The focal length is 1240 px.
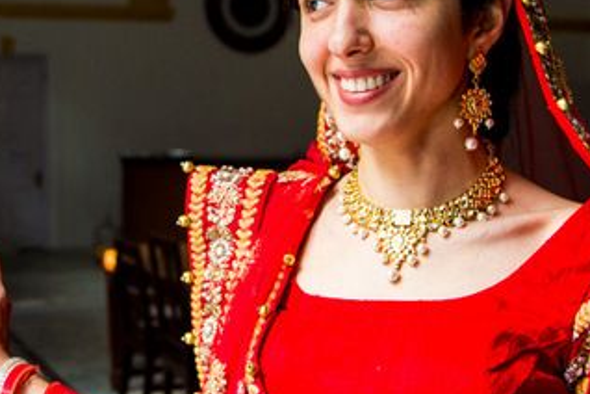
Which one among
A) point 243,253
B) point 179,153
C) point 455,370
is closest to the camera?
point 455,370

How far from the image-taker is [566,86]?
127cm

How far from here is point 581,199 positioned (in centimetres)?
143

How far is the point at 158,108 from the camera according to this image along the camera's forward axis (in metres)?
10.9

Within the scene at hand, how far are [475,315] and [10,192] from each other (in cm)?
973

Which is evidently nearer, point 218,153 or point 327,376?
point 327,376

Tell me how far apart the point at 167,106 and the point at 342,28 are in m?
9.76

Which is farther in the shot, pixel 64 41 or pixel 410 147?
pixel 64 41

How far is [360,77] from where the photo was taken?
4.09 feet

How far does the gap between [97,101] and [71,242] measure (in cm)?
125

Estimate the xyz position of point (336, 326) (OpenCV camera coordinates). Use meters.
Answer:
(0.04, 0.13, 1.29)

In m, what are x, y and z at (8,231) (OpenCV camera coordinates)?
(-2.48, 0.30, 10.69)

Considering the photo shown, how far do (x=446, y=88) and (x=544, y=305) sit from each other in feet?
0.79

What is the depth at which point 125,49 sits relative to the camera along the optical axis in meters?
10.7

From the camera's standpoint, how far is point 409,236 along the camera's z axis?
4.33 feet

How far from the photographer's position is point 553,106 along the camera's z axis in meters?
1.26

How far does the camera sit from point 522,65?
1.34 metres

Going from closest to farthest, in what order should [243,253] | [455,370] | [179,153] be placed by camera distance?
[455,370], [243,253], [179,153]

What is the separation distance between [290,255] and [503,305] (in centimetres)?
26

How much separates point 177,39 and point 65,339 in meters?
4.44

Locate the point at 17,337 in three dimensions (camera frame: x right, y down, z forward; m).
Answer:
(-1.55, 0.78, 6.89)

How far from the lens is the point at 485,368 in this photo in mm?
1194
